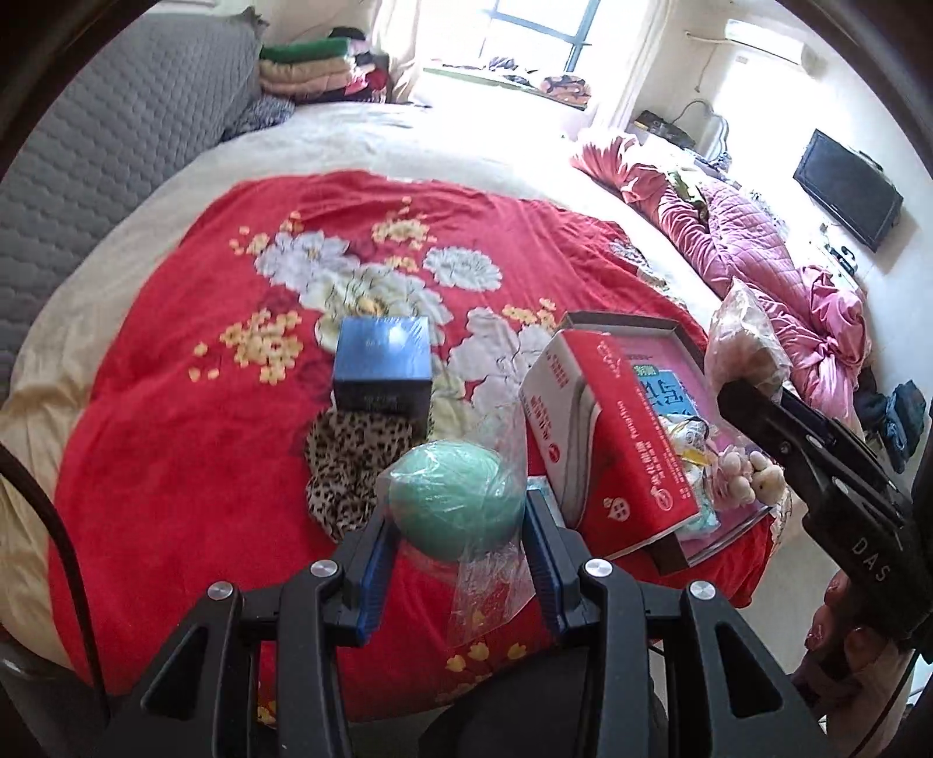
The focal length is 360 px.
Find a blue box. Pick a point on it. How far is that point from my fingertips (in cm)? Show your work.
Where the fingertips would meet: pixel (462, 501), depth ≈ 13.1 cm
Blue box: pixel (383, 356), depth ≈ 26.3 cm
Ahead = object depth − fingertip depth = 26.3 − 13.1 = 13.2 cm
Right of the fingertips ≈ -5.9 cm
Down from the fingertips ≈ -7.3 cm
Total distance = √(ahead² + right² + down²) = √(13.2² + (-5.9)² + (-7.3)²) = 16.2 cm
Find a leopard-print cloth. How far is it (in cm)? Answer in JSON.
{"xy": [348, 448], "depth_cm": 25.7}
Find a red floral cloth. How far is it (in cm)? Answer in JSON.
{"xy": [182, 480], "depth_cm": 21.3}
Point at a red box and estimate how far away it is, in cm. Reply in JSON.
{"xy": [620, 485], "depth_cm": 22.1}
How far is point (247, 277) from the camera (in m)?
0.361
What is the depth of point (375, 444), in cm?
26.2
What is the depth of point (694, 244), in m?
0.731
